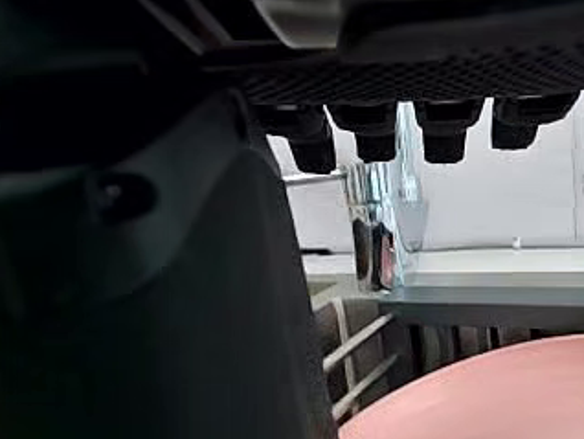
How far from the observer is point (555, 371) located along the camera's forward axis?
297 millimetres

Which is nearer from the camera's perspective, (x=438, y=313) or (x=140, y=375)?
(x=140, y=375)

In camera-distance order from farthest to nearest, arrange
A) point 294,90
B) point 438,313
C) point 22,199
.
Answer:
point 438,313 → point 294,90 → point 22,199

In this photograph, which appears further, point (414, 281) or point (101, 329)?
point (414, 281)

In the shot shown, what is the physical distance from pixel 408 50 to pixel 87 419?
0.04 m

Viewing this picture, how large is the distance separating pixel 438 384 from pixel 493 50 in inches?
12.69

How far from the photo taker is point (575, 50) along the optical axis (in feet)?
0.19

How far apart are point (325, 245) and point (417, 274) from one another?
18.3cm

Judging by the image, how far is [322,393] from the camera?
0.244 ft

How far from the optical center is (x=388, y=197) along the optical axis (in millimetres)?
417

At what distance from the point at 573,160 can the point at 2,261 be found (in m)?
0.48

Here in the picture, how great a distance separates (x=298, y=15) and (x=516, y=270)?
0.44m

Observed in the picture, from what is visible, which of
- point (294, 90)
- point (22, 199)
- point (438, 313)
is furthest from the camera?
point (438, 313)

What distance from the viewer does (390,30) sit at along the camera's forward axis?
52 millimetres

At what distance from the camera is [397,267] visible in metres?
0.43

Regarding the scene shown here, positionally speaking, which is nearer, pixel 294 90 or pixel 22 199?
pixel 22 199

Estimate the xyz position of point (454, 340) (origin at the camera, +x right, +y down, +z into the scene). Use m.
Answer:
(0.112, 0.085, 0.365)

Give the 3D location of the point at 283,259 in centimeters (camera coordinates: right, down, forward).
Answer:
(-0.1, 0.5, 6.3)

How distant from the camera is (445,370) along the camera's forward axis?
347 millimetres

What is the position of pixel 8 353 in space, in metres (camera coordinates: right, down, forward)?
(-0.022, 0.011, 0.049)

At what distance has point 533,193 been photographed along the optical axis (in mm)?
474

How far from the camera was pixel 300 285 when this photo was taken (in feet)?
0.22

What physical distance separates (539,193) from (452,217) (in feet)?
0.29
